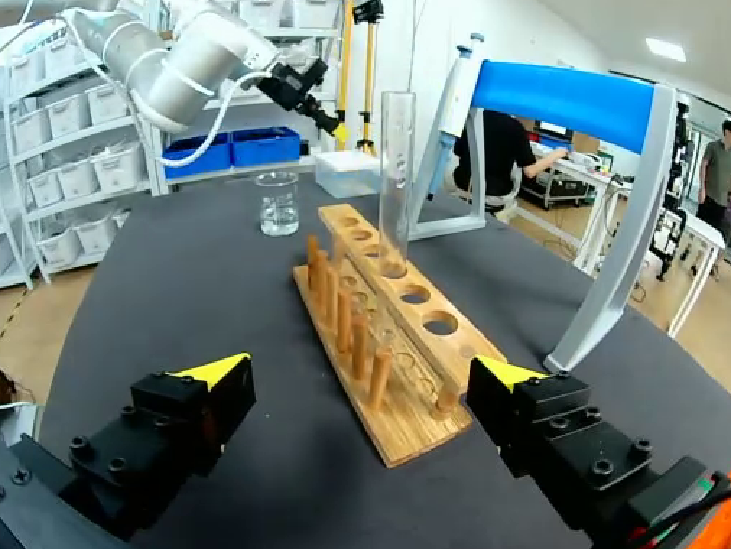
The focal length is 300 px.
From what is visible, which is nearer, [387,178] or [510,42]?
[387,178]

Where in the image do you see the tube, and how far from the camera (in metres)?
(396,168), 0.172 metres

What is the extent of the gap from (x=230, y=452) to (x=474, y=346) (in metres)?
0.18

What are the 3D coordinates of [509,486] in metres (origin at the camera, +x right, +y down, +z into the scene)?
(0.098, 0.148, 0.155)

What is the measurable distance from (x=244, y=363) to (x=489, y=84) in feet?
1.22

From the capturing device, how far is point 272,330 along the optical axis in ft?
0.92

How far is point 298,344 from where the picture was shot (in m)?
0.27

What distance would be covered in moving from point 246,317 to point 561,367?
0.31 metres

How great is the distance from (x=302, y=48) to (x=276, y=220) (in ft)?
4.71

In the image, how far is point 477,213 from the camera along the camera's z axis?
0.49m

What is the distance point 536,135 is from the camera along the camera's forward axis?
170.9 centimetres

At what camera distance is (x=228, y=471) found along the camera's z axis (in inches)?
6.32

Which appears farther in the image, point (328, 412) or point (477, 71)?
point (477, 71)

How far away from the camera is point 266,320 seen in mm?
292

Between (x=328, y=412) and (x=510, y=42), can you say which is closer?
(x=328, y=412)

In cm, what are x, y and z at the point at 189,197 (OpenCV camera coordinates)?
(-39.1, -16.6, 58.2)

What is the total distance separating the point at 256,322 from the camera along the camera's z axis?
289 millimetres

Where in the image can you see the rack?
[386, 334]

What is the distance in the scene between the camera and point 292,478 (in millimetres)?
165
